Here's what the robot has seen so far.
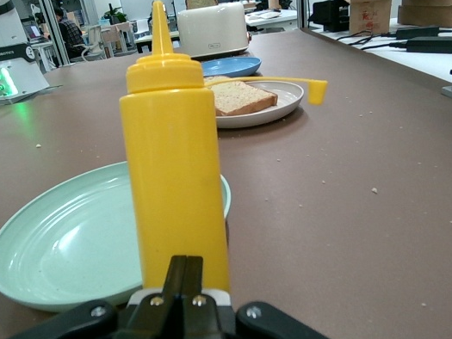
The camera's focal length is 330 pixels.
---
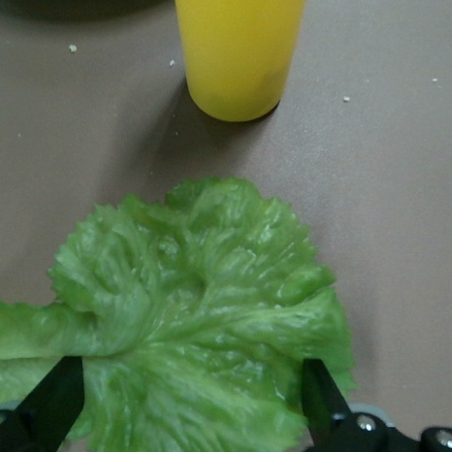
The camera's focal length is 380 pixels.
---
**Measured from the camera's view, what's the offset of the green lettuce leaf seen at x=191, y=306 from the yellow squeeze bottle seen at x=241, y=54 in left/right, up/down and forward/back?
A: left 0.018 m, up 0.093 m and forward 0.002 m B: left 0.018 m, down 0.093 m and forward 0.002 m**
B

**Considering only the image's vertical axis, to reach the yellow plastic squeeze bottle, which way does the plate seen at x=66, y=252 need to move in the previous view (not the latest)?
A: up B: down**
A

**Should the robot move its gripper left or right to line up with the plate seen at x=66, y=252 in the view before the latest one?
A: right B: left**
B

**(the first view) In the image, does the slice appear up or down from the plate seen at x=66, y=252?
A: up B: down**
A

